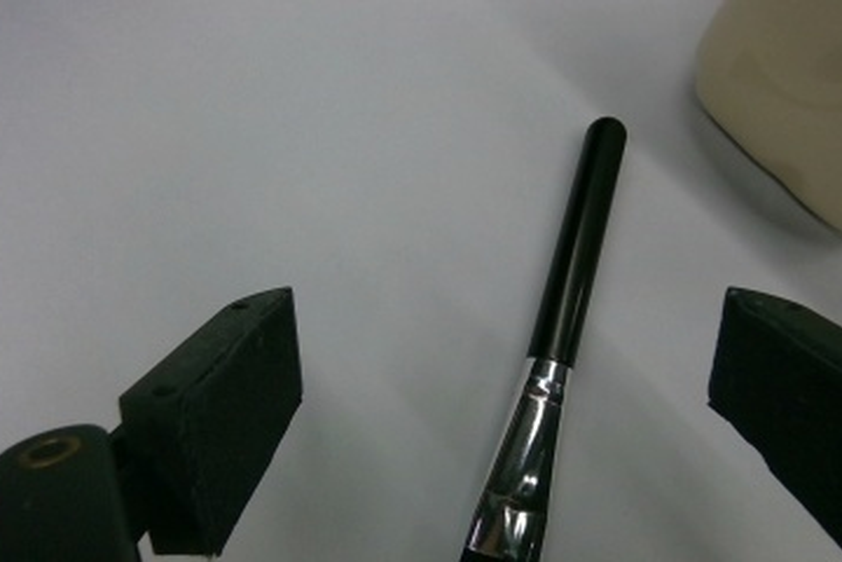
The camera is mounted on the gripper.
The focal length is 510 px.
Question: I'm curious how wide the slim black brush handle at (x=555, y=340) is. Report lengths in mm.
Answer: Just about 11 millimeters.

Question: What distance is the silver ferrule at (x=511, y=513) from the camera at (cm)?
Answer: About 11.3 centimeters.

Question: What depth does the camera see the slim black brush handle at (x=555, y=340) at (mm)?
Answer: It's roughly 126 millimeters from the lens.

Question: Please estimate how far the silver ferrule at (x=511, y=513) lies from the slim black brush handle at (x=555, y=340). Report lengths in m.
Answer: About 0.041 meters.

